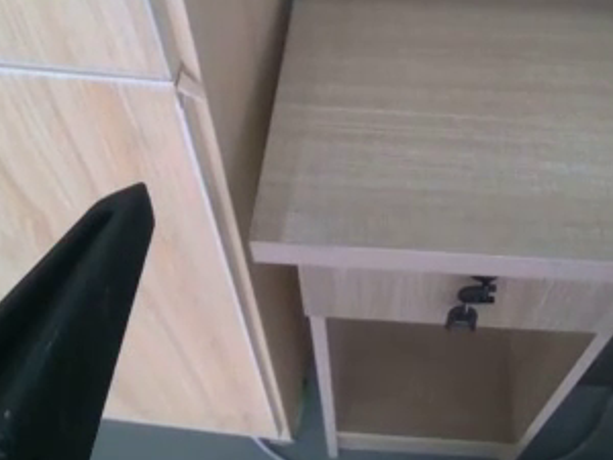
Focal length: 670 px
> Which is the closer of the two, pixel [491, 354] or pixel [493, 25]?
pixel [493, 25]
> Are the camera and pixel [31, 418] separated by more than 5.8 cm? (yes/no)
Yes.
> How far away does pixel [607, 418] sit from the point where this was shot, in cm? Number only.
109.7
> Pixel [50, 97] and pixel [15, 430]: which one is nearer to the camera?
pixel [15, 430]
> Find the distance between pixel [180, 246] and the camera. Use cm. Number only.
58.2
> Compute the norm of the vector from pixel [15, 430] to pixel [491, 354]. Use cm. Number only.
103.2
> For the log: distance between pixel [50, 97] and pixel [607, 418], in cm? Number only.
101.1
